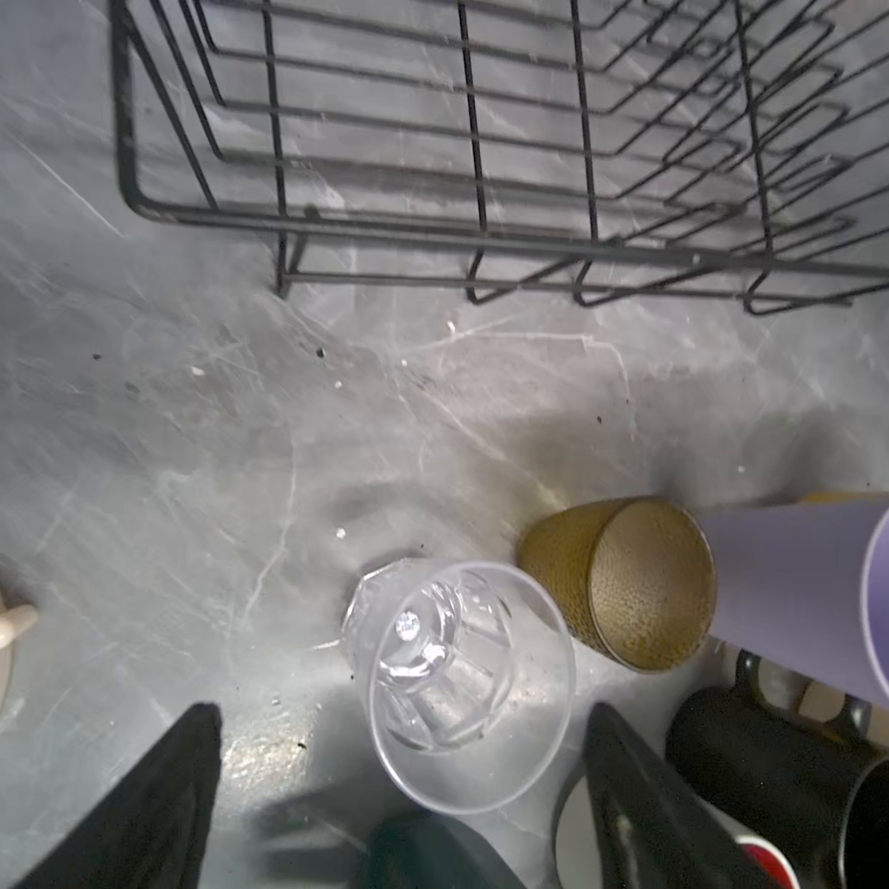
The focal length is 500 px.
If the cup swapped spots with whatever lies at the centre of the frame, would the centre item head right or left?

right

With the camera turning leftward, would whatever is at the centre of the current view leave the shot earlier or later than the cup?

later

